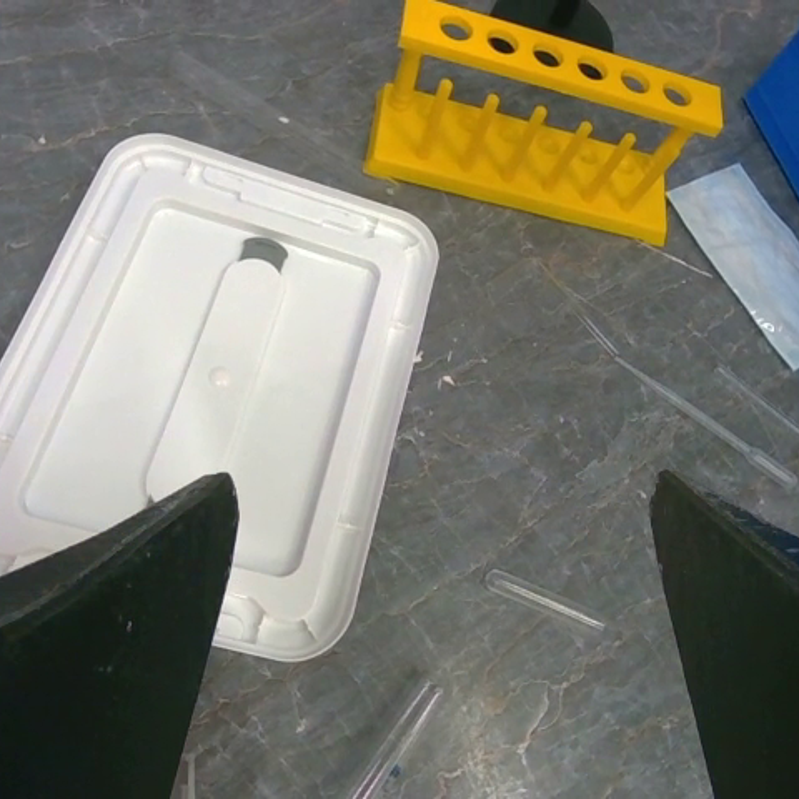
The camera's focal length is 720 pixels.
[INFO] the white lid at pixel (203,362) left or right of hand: left
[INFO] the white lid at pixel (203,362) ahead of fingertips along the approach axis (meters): 0.211
